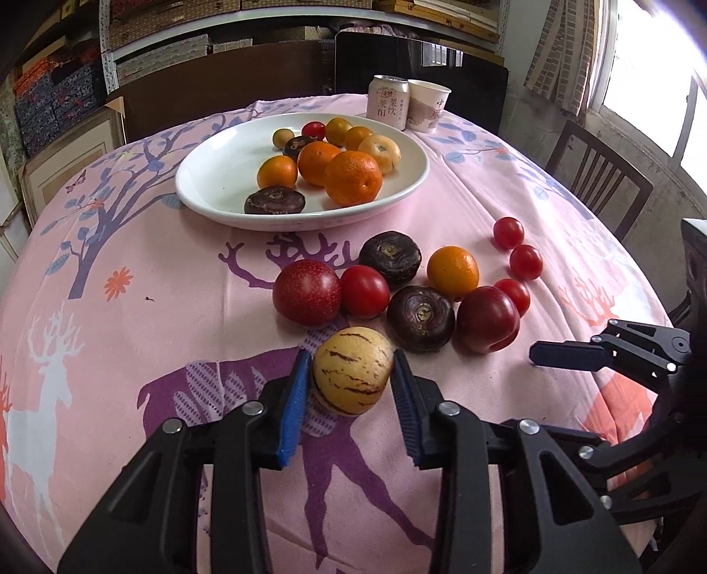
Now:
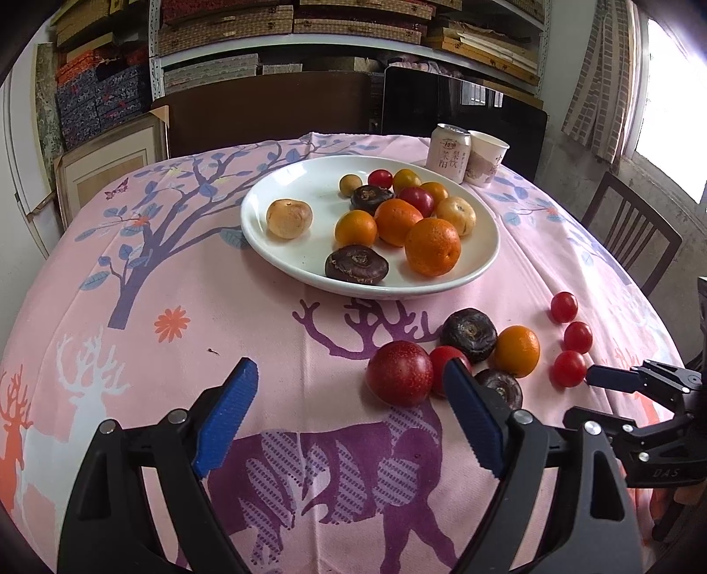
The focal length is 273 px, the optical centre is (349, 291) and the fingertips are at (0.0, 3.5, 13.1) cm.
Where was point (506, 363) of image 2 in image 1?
[434, 282]
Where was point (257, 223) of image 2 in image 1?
[190, 182]
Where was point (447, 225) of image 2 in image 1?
[363, 156]
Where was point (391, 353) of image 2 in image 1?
[292, 272]
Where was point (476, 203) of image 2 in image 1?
[408, 141]
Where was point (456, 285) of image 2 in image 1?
[369, 207]
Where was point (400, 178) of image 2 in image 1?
[331, 127]
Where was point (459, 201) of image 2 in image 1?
[382, 138]
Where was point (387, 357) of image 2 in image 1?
[289, 276]
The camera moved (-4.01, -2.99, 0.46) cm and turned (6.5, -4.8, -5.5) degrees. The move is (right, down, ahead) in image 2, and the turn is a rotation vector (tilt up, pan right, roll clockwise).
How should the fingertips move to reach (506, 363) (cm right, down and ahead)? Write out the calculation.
Same point in image 1: (434, 282)
Lens distortion: too large to triangulate
Depth ≈ 15.7 cm
Right of the camera ≈ 10.5 cm
Down from the camera ≈ 4.9 cm
From the fingertips = (right, down, depth) − fingertips = (10.5, 4.9, 15.7) − (0.0, 3.5, 13.1) = (10.5, 1.4, 2.6) cm
Between the fingers? no
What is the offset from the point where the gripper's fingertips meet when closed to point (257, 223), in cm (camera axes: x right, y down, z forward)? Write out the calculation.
Same point in image 1: (190, 182)
Lens distortion: too large to triangulate
Depth ≈ 23.2 cm
Right of the camera ≈ -8.3 cm
Down from the camera ≈ -6.1 cm
From the fingertips = (right, down, depth) − fingertips = (-8.3, -6.1, 23.2) − (0.0, 3.5, 13.1) = (-8.3, -9.6, 10.1) cm
Between the fingers? no
